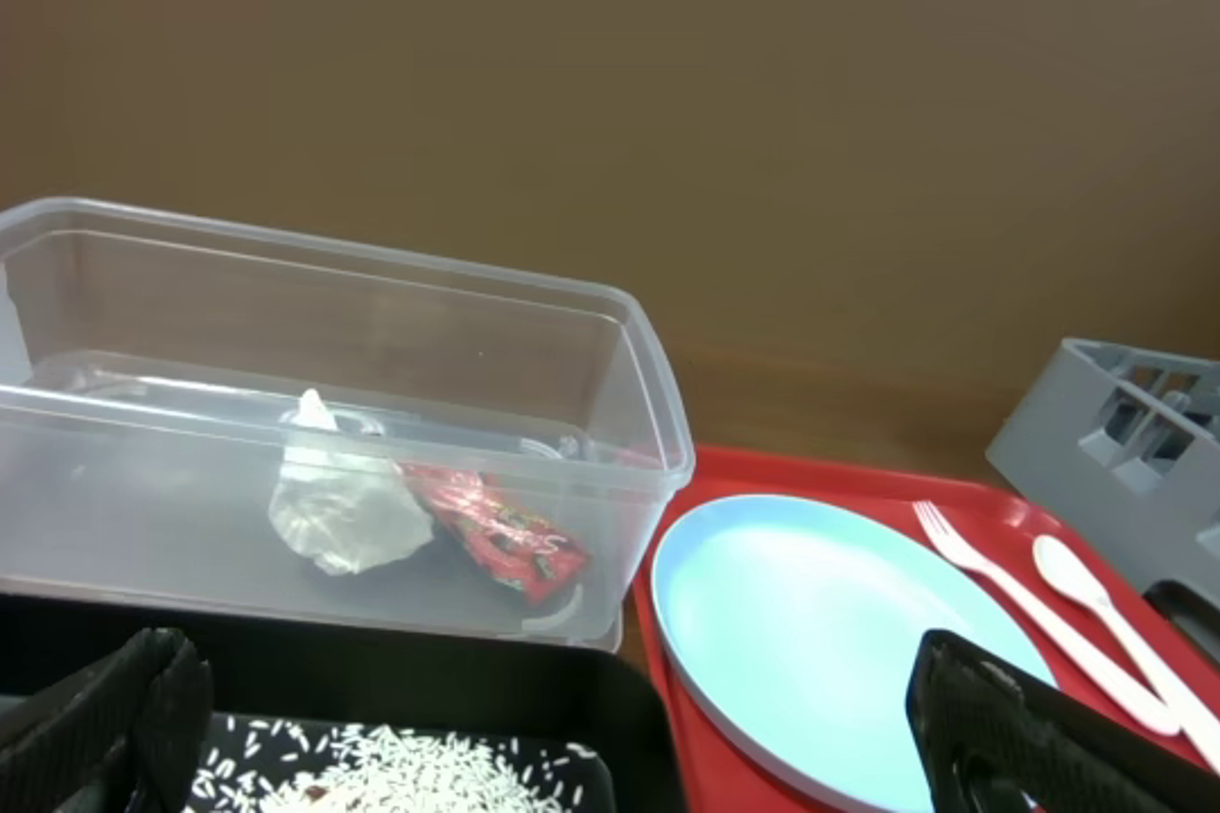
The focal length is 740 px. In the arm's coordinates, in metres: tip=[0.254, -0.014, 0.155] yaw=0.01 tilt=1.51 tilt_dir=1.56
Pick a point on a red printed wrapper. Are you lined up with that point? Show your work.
Red printed wrapper: pixel (525, 552)
Going straight down, the gripper lands: below the image
Error right in the image ≈ 0.009 m
Error up in the image ≈ 0.149 m
Image right, in the arm's axes = (cos(yaw), sin(yaw)) = (cos(0.01), sin(0.01)) = (1.000, 0.010)
Image up, in the arm's axes = (-sin(yaw), cos(yaw)) = (-0.010, 1.000)
Move = error right × image right + error up × image up = 0.009 × (1.000, 0.010) + 0.149 × (-0.010, 1.000) = (0.008, 0.149) m
Target = tip + move = (0.254, -0.014) + (0.008, 0.149) = (0.262, 0.135) m
Distance to move = √(0.008² + 0.149²) = 0.149 m
Lined up (within 0.02 m)? 0.149 ≥ 0.02, so no
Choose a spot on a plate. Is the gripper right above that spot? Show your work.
Plate: pixel (800, 595)
Going straight down, the gripper lands: below the image
Error right in the image ≈ 0.158 m
Error up in the image ≈ 0.210 m
Image right, in the arm's axes = (cos(yaw), sin(yaw)) = (cos(0.01), sin(0.01)) = (1.000, 0.010)
Image up, in the arm's axes = (-sin(yaw), cos(yaw)) = (-0.010, 1.000)
Move = error right × image right + error up × image up = 0.158 × (1.000, 0.010) + 0.210 × (-0.010, 1.000) = (0.156, 0.212) m
Target = tip + move = (0.254, -0.014) + (0.156, 0.212) = (0.410, 0.198) m
Distance to move = √(0.156² + 0.212²) = 0.263 m
Lined up (within 0.02 m)? 0.263 ≥ 0.02, so no
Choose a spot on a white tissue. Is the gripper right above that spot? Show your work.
White tissue: pixel (349, 518)
Going straight down, the gripper lands: below the image
Error right in the image ≈ -0.057 m
Error up in the image ≈ 0.147 m
Image right, in the arm's axes = (cos(yaw), sin(yaw)) = (cos(0.01), sin(0.01)) = (1.000, 0.010)
Image up, in the arm's axes = (-sin(yaw), cos(yaw)) = (-0.010, 1.000)
Move = error right × image right + error up × image up = -0.057 × (1.000, 0.010) + 0.147 × (-0.010, 1.000) = (-0.058, 0.146) m
Target = tip + move = (0.254, -0.014) + (-0.058, 0.146) = (0.196, 0.132) m
Distance to move = √((-0.058)² + 0.146²) = 0.157 m
Lined up (within 0.02 m)? 0.157 ≥ 0.02, so no
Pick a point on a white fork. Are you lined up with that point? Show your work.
White fork: pixel (1112, 678)
Going straight down, the gripper lands: below the image
Error right in the image ≈ 0.304 m
Error up in the image ≈ 0.173 m
Image right, in the arm's axes = (cos(yaw), sin(yaw)) = (cos(0.01), sin(0.01)) = (1.000, 0.010)
Image up, in the arm's axes = (-sin(yaw), cos(yaw)) = (-0.010, 1.000)
Move = error right × image right + error up × image up = 0.304 × (1.000, 0.010) + 0.173 × (-0.010, 1.000) = (0.302, 0.176) m
Target = tip + move = (0.254, -0.014) + (0.302, 0.176) = (0.556, 0.162) m
Distance to move = √(0.302² + 0.176²) = 0.350 m
Lined up (within 0.02 m)? 0.350 ≥ 0.02, so no
